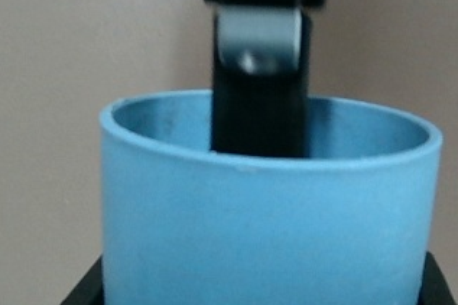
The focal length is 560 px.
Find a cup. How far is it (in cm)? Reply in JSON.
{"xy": [260, 276], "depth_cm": 9.6}
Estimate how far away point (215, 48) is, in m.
0.14
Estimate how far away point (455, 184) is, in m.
0.45
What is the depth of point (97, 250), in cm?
41.0
